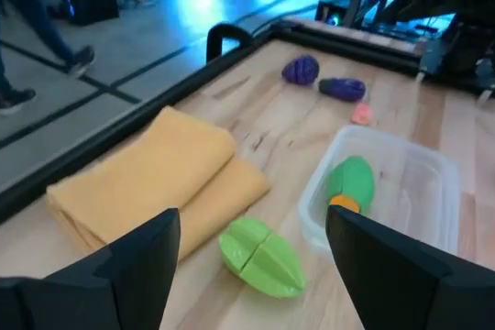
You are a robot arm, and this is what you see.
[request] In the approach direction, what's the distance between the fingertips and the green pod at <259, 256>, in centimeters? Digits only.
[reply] 10.3
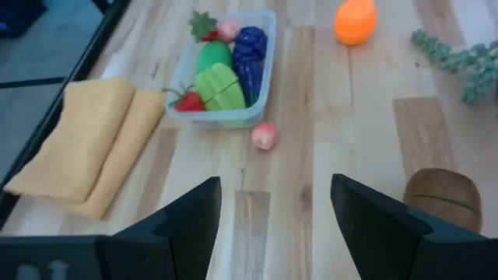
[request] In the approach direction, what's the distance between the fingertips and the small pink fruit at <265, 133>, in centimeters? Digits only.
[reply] 17.0
